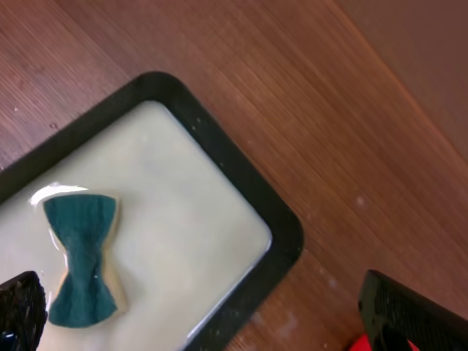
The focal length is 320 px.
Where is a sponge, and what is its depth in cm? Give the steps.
Location: (81, 214)
Opposite edges: (82, 194), (87, 325)
Apparent size = √((87 − 82)² + (325 − 194)²) = 131 px
Real size ≈ 8.6 cm
Depth = focal length × real size ÷ apparent size = 320 × 8.6 ÷ 131 = 21.0 cm
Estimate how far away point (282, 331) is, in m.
0.274
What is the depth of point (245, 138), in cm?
30.3
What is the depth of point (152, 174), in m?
0.265
